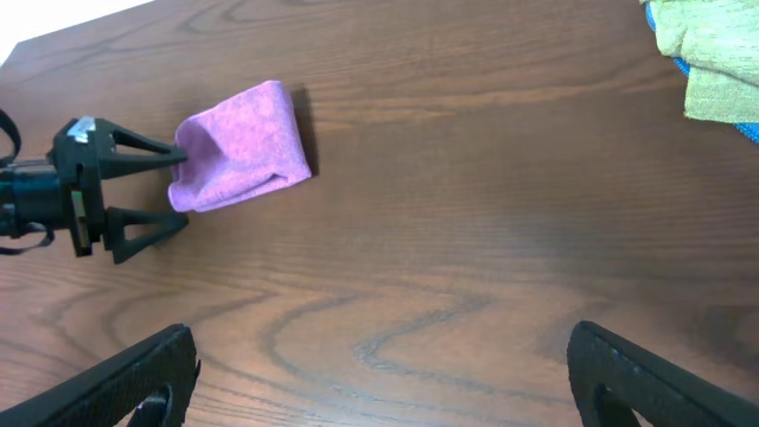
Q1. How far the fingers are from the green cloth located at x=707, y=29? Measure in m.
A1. 0.355 m

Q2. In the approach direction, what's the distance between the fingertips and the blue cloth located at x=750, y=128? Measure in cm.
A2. 20.8 cm

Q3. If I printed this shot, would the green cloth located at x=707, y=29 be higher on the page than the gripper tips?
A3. yes

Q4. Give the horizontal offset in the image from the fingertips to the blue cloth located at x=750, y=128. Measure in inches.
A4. right 10.7 in

